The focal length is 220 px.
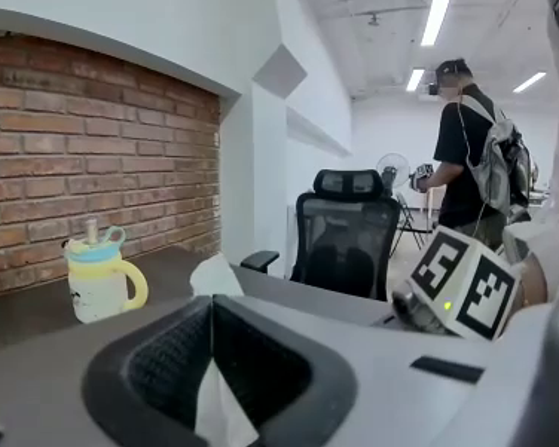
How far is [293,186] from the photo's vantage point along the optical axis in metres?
2.21

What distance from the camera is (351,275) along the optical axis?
1.18 meters

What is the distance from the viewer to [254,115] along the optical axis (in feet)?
3.18

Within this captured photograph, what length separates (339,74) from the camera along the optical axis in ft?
11.87

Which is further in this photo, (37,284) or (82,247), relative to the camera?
(37,284)

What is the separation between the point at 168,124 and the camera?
0.73m

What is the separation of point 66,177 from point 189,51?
1.977ft

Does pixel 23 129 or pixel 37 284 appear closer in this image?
pixel 23 129

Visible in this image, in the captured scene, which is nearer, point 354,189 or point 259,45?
point 259,45

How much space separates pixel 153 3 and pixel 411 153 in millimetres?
5127

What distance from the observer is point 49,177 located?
0.37 meters

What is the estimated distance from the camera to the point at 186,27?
0.56 metres

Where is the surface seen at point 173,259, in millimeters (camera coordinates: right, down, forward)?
(-352, 131, 705)

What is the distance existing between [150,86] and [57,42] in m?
0.36

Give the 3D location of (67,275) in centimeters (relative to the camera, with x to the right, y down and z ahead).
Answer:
(-58.3, 17.9, 45.5)

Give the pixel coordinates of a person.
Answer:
(469, 165)

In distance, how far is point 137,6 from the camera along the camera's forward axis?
0.38 meters

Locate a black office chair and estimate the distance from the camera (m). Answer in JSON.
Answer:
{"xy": [344, 235], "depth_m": 1.204}

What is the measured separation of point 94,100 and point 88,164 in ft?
0.66

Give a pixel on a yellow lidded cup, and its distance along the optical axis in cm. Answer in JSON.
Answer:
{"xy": [101, 279], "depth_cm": 32.9}
